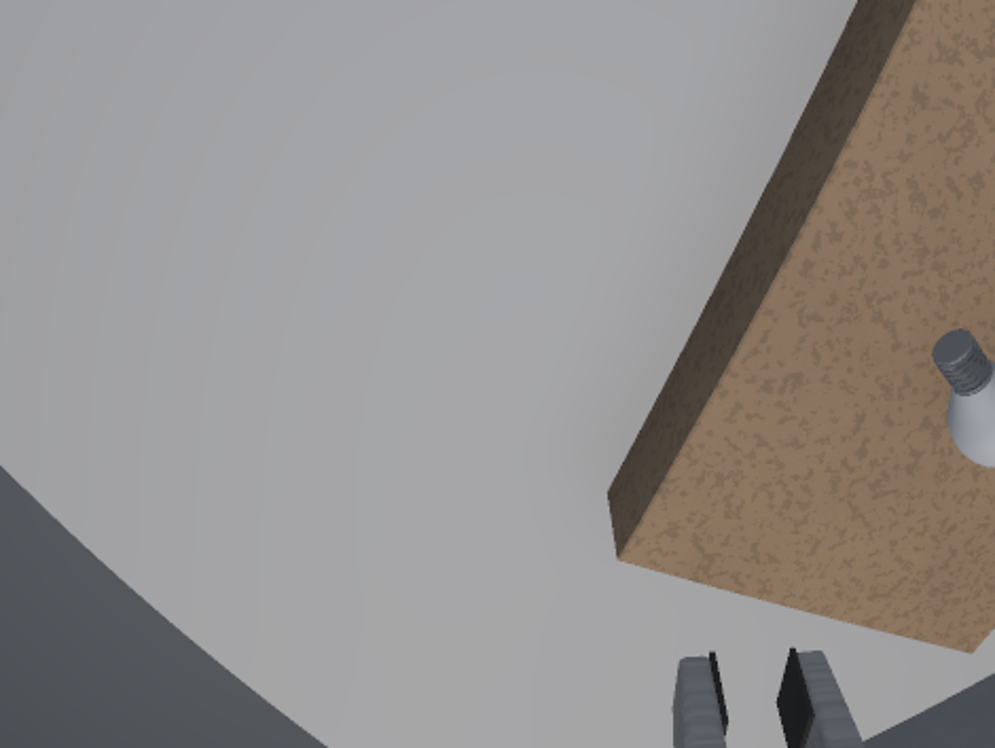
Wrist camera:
### What's the sideways correction so the jaws line up with the box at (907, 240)?
right 0.069 m

### Question for the scene: gripper goes 0.07 m ahead in its facing direction — is the bulb still beyond it?
yes

### Say how far the tool tip is from the point at (680, 96).
around 0.176 m

### how far do the fingers have to go forward to get to the box
around 0.128 m

### What direction, left or right, puts the gripper in line with the point at (305, 354)?
left

### Relative to my fingertips, how far to the side is the bulb?
right 0.094 m

